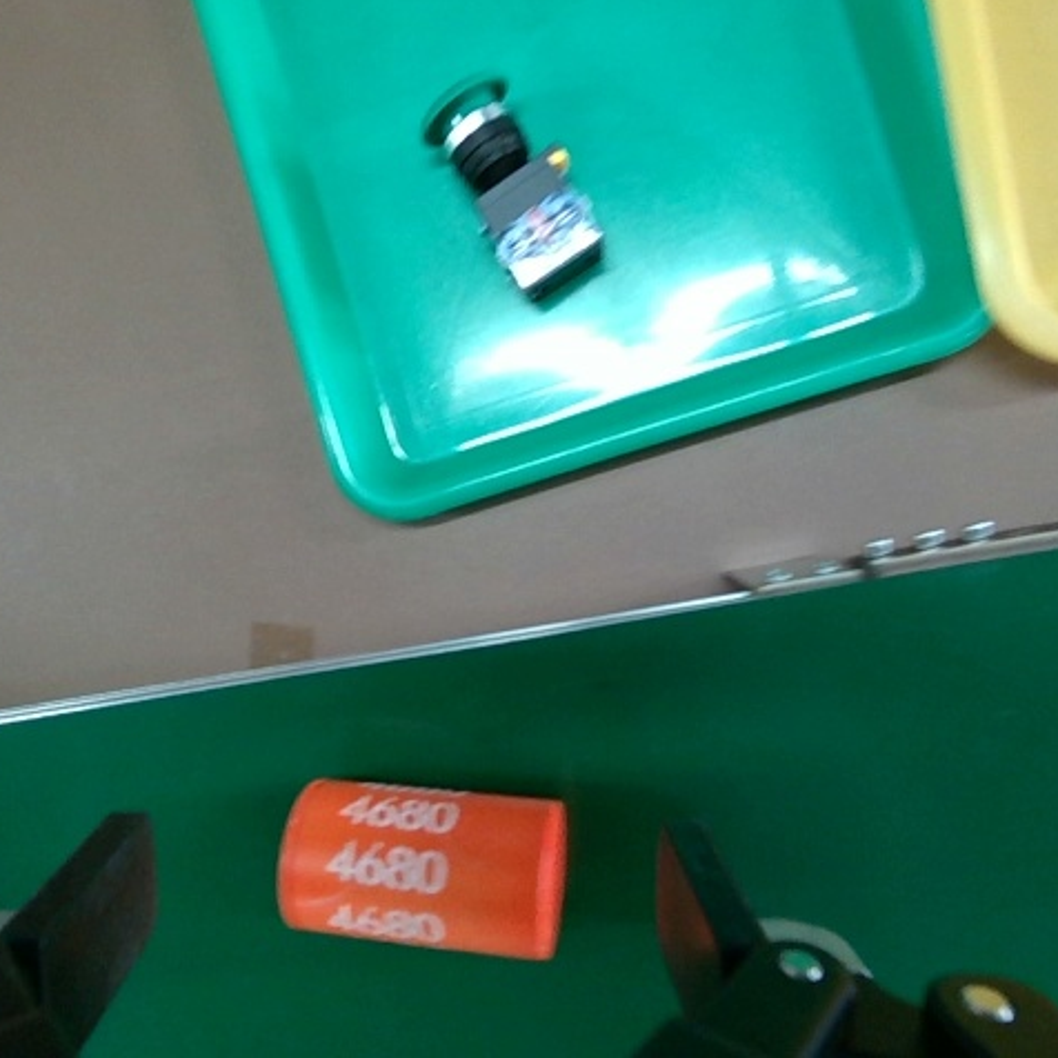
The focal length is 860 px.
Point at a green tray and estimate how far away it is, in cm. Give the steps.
Location: (754, 134)
Edges: (274, 264), (935, 71)
Apparent size = √((935 - 274)² + (264 - 71)²) = 689 px
Actual size ≈ 24.6 cm
Distance = focal length × actual size / apparent size = 860 × 24.6 / 689 = 30.7 cm
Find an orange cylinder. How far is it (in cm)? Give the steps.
Location: (423, 867)
Edges: (280, 851), (562, 882)
Apparent size = √((562 - 280)² + (882 - 851)²) = 284 px
Actual size ≈ 8.6 cm
Distance = focal length × actual size / apparent size = 860 × 8.6 / 284 = 26.0 cm
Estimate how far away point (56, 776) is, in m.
0.316
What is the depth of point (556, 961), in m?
0.281
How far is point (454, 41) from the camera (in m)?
0.343
